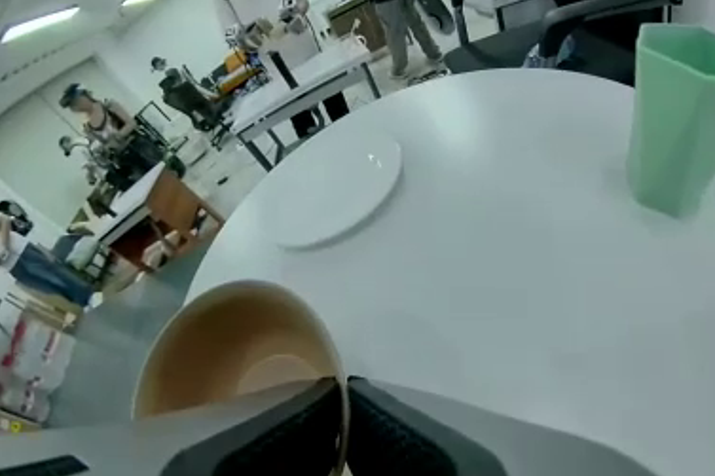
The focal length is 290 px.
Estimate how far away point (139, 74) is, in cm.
444.1
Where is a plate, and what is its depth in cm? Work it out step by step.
Position in the image: (332, 194)
Edges: (271, 224), (401, 154)
Size in pixels = √((401 − 271)² + (224 − 154)²) = 148 px
Actual size ≈ 14.4 cm
Depth = focal length × actual size ÷ size in pixels = 290 × 14.4 ÷ 148 = 28.2 cm
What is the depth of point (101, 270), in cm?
294.6
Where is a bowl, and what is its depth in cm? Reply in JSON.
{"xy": [236, 342], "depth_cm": 14.2}
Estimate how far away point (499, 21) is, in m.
0.976
